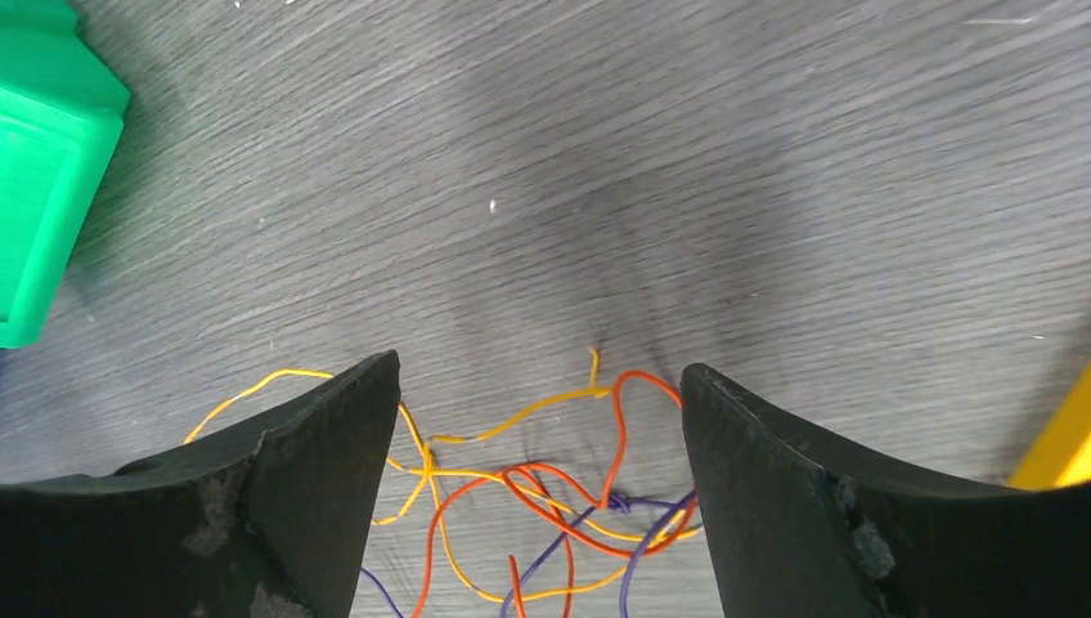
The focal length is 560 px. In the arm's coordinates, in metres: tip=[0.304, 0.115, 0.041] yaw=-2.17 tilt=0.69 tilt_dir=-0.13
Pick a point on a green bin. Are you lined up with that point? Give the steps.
Green bin: pixel (39, 168)
Going straight down, the gripper lands at: (572, 339)
Error right in the picture ≈ -0.164 m
Error up in the picture ≈ 0.052 m
Picture right, in the arm's axes = (cos(yaw), sin(yaw)) = (cos(-2.17), sin(-2.17)) = (-0.564, -0.826)
Picture up, in the arm's axes = (-sin(yaw), cos(yaw)) = (0.826, -0.564)
Move = error right · picture right + error up · picture up = -0.164 · (-0.564, -0.826) + 0.052 · (0.826, -0.564) = (0.135, 0.106) m
New position = tip + move = (0.304, 0.115) + (0.135, 0.106) = (0.439, 0.221) m
Distance to move = √(0.135² + 0.106²) = 0.172 m
Lined up (within 0.02 m)? 0.172 ≥ 0.02, so no
